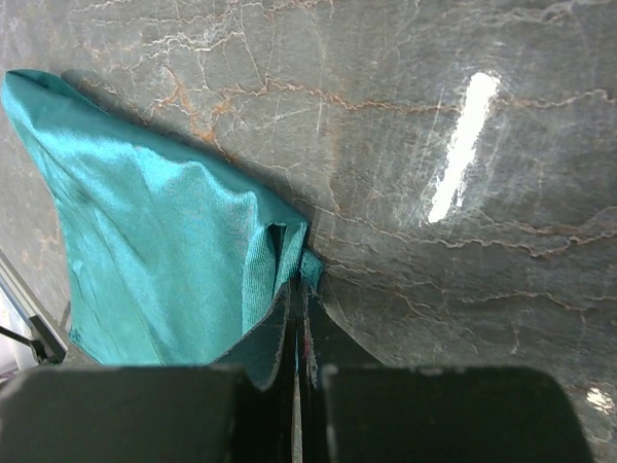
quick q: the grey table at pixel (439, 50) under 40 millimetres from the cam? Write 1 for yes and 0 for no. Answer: 0
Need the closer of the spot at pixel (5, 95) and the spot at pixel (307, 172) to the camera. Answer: The spot at pixel (307, 172).
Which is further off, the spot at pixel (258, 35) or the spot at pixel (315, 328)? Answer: The spot at pixel (258, 35).
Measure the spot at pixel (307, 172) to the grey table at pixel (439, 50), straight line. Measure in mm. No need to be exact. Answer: About 56 millimetres.
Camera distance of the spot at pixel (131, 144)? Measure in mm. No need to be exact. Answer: About 184 millimetres.
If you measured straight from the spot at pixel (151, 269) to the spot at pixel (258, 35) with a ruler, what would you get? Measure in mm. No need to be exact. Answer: About 139 millimetres.
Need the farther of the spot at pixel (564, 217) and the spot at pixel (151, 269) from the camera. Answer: The spot at pixel (151, 269).
